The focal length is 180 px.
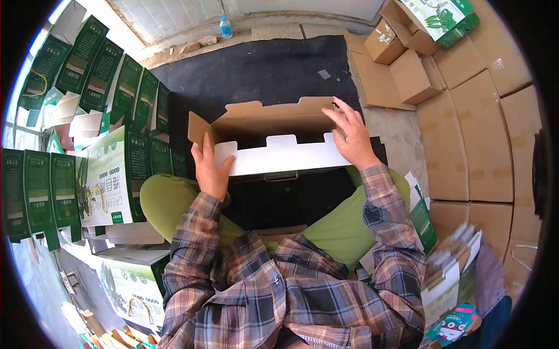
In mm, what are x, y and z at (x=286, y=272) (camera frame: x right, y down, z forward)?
(21, 175, 282)

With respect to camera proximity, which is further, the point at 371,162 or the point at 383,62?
the point at 383,62

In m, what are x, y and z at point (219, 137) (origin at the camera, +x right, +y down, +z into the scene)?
(-0.139, -0.092, 0.434)

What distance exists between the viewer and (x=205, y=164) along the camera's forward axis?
352 mm

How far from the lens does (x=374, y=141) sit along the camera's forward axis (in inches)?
31.91

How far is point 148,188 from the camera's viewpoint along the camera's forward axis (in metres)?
0.34

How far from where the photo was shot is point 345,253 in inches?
15.07

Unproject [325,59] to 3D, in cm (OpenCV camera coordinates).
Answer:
(27.5, -62.0, 79.4)

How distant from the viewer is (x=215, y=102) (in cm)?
80.9

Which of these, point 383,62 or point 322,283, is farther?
point 383,62

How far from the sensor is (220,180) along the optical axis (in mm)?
362

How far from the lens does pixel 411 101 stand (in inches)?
29.26

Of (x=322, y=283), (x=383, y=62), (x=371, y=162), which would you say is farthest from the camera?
(x=383, y=62)

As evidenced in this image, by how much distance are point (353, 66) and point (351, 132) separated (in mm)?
712

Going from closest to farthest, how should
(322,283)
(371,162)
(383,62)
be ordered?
1. (322,283)
2. (371,162)
3. (383,62)

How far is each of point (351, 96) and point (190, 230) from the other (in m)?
0.93

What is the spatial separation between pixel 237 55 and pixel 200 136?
69.3 cm

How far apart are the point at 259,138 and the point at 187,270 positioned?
0.34m

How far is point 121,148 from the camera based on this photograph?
0.35 m

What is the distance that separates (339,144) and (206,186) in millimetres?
291

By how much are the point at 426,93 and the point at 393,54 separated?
0.923 ft

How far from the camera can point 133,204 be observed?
0.36 meters

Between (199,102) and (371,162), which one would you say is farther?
(199,102)
